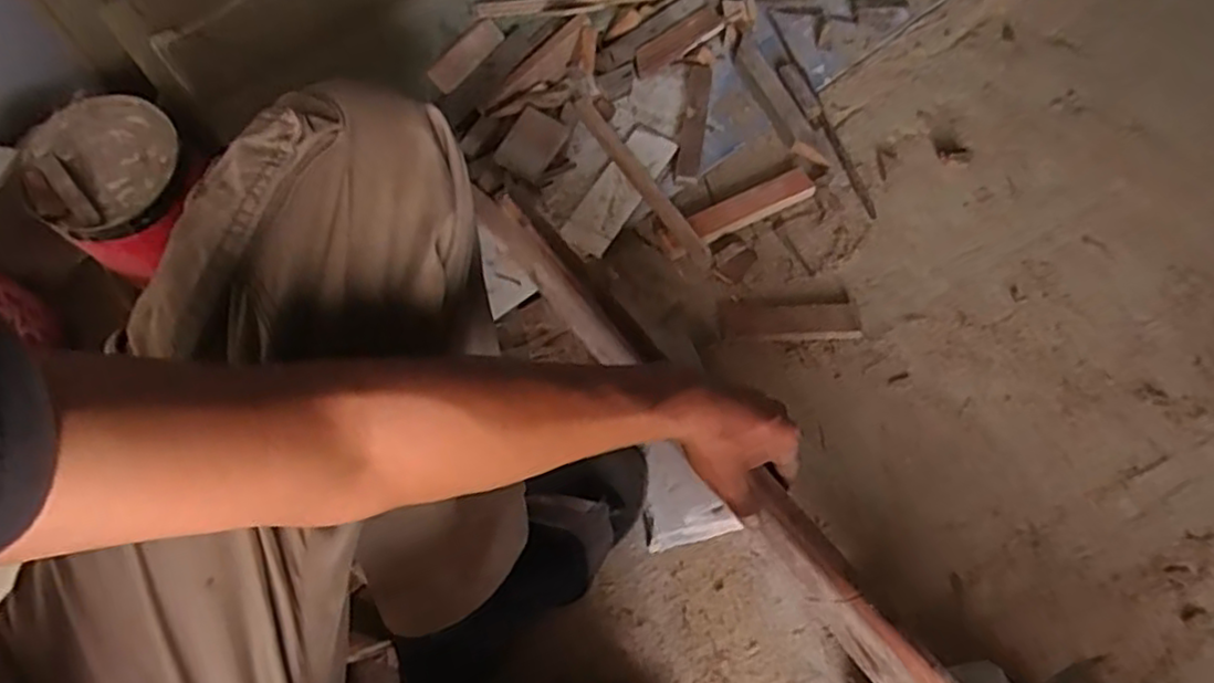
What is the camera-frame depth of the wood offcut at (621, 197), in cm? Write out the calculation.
Edge pixels: (662, 135), (576, 252)
Physical size parallel to the image plane ≈ 17.0 cm
Apparent size = √((662 − 576)² + (252 − 135)²) = 145 px
Focal length ≈ 750 px
Depth = focal length × physical size / apparent size = 750 × 17.0 / 145 = 87.9 cm
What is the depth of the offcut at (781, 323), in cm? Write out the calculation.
Edge pixels: (719, 319), (861, 324)
Physical size parallel to the image plane ≈ 15.6 cm
Apparent size = √((861 − 719)² + (324 − 319)²) = 142 px
Depth = focal length × physical size / apparent size = 750 × 15.6 / 142 = 82.4 cm
